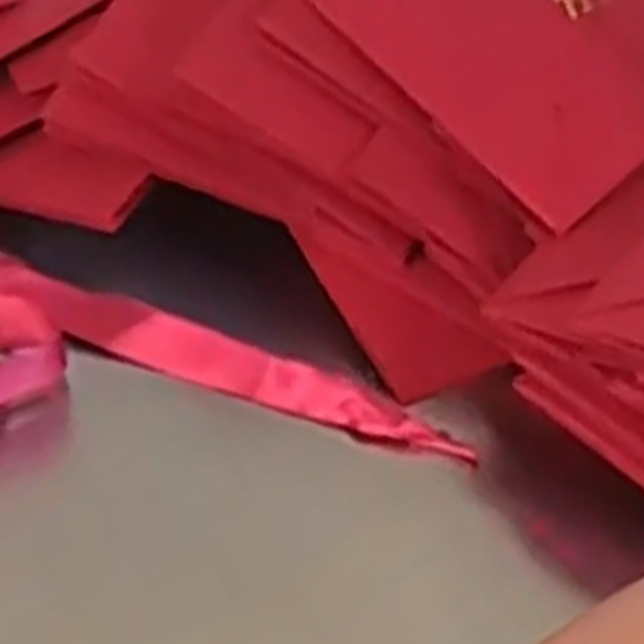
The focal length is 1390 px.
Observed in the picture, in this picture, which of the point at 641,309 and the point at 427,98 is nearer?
the point at 641,309

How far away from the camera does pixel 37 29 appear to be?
0.54 m

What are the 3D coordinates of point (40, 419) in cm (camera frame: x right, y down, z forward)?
(-9.5, 3.3, 47.8)

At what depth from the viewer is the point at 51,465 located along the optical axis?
470 millimetres

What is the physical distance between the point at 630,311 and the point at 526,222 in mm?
64

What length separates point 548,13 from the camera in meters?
0.53

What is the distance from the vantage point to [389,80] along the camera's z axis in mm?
498

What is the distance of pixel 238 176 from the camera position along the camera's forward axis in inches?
20.15

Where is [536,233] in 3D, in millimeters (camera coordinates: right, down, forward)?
(74, -31, 482)

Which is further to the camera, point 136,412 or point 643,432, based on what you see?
point 136,412

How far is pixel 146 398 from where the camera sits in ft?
1.57

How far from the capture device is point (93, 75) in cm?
52.1

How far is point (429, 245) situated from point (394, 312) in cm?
2.7

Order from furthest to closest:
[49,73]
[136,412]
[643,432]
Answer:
1. [49,73]
2. [136,412]
3. [643,432]

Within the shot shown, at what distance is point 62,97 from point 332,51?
10.1 cm

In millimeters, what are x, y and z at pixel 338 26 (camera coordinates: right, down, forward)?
(6, -104, 503)

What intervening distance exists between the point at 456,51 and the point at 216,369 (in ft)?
0.47

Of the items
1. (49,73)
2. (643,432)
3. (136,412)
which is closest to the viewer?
(643,432)

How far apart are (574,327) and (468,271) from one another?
6.2 cm

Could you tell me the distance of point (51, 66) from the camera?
530 mm

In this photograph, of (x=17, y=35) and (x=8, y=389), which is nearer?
(x=8, y=389)

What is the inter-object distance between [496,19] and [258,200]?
0.11 meters

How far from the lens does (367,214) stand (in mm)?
500
